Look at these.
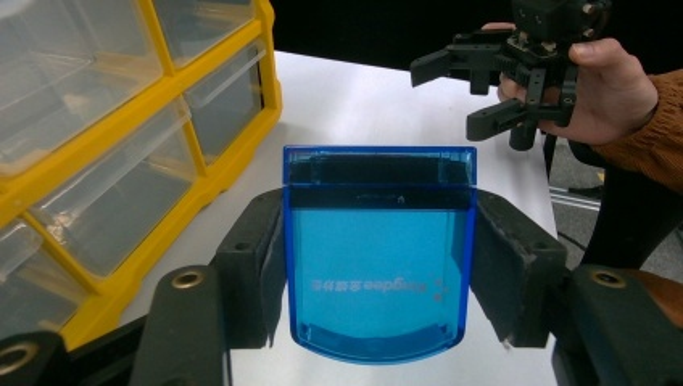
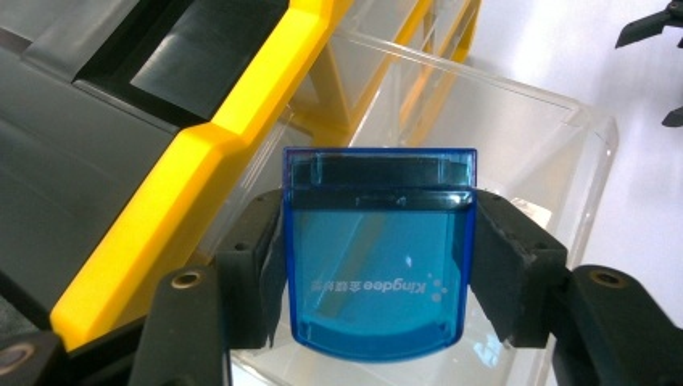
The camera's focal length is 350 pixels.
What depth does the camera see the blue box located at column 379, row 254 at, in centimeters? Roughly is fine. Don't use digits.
eight centimetres
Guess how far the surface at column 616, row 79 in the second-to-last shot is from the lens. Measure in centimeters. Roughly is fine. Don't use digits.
twenty-eight centimetres
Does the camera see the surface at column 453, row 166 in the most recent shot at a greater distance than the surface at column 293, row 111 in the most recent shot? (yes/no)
no
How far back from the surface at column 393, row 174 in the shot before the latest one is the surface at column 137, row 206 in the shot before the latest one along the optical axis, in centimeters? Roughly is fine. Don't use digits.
seventeen centimetres
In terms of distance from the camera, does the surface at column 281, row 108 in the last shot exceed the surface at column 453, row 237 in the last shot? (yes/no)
yes
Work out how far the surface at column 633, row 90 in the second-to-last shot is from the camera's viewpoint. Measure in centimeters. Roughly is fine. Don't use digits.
twenty-eight centimetres
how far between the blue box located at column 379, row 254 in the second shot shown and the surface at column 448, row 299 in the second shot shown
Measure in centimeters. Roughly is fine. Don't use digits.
two centimetres
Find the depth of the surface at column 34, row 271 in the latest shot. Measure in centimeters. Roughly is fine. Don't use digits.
ten centimetres
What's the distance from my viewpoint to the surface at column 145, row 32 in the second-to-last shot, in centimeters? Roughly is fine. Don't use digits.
twenty-two centimetres
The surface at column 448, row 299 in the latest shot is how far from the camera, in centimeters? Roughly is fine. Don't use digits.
eight centimetres
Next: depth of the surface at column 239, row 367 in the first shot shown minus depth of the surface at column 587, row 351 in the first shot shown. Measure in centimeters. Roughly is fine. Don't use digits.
seventeen centimetres
